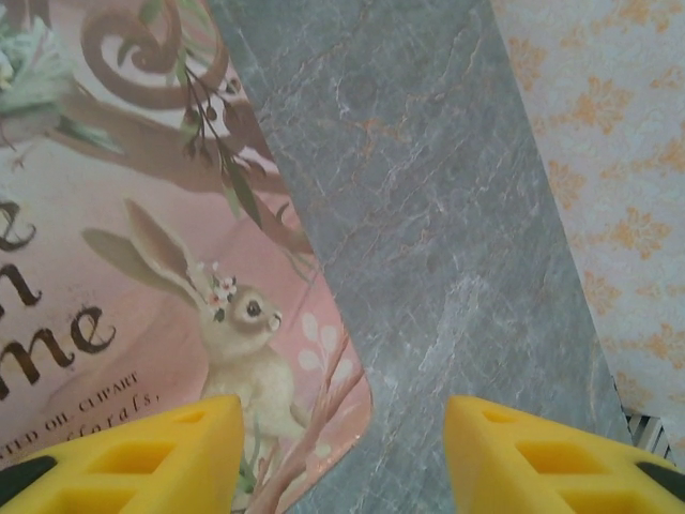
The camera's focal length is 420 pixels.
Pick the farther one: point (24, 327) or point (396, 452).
point (396, 452)

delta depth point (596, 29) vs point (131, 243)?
around 11.7 inches

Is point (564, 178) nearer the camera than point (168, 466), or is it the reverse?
point (168, 466)

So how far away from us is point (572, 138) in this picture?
around 18.0 inches

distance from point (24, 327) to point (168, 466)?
around 2.1 inches

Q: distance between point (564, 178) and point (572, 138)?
around 1.8 inches

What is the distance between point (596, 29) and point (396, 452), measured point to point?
around 16.8 inches

